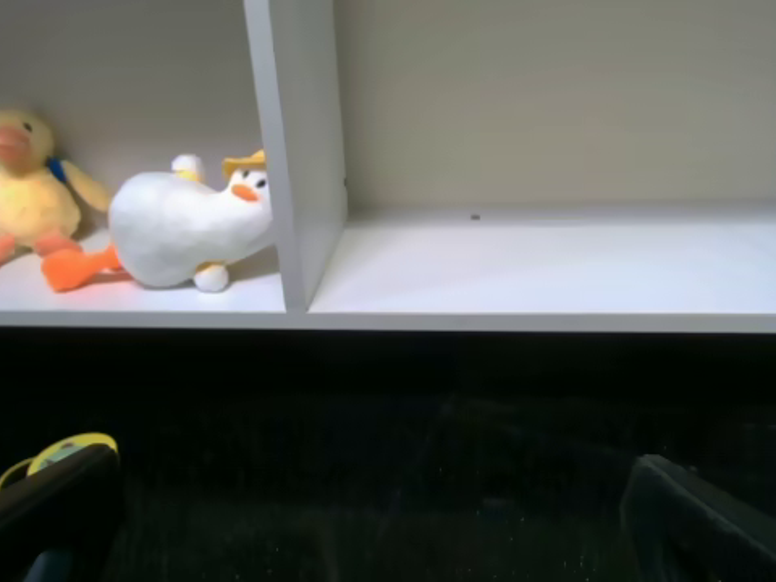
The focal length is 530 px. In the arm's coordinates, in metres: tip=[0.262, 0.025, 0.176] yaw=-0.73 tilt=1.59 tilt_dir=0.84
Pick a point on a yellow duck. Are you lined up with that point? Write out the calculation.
Yellow duck: pixel (16, 185)
Going straight down, the gripper lands: below the picture
Gap right in the picture ~ -0.286 m
Gap up in the picture ~ 0.323 m
Picture right, in the arm's axes = (cos(yaw), sin(yaw)) = (cos(-0.73), sin(-0.73)) = (0.745, -0.667)
Picture up, in the arm's axes = (-sin(yaw), cos(yaw)) = (0.667, 0.745)
Move = gap right * picture right + gap up * picture up = -0.286 * (0.745, -0.667) + 0.323 * (0.667, 0.745) = (0.002, 0.431) m
Target = tip + move = (0.262, 0.025) + (0.002, 0.431) = (0.264, 0.456) m
Distance to move = sqrt(0.002**2 + 0.431**2) = 0.431 m
Lined up (within 0.02 m)? 0.431 >= 0.02, so no
